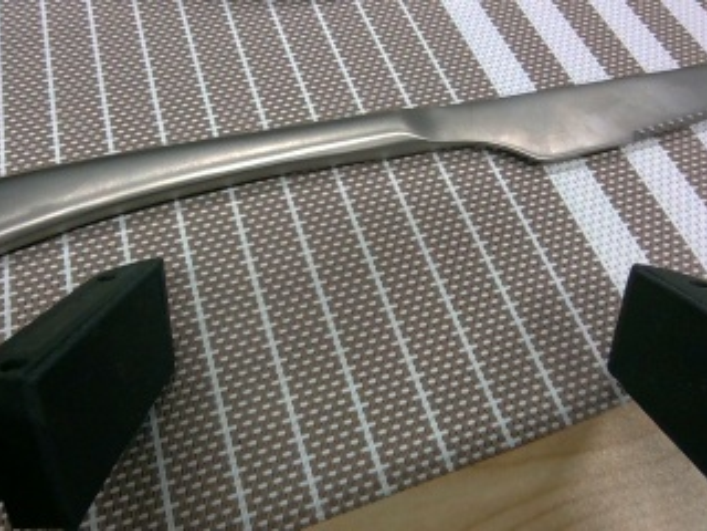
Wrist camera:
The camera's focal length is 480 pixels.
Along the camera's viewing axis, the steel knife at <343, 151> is 117 mm out.
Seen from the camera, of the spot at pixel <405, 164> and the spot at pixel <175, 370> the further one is the spot at pixel <405, 164>.
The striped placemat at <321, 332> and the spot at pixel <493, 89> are 84 mm apart.
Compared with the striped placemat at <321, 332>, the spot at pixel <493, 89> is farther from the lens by 32 mm.
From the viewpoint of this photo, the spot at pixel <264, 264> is 108 mm away.
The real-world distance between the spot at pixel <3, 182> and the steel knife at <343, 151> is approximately 78 mm.
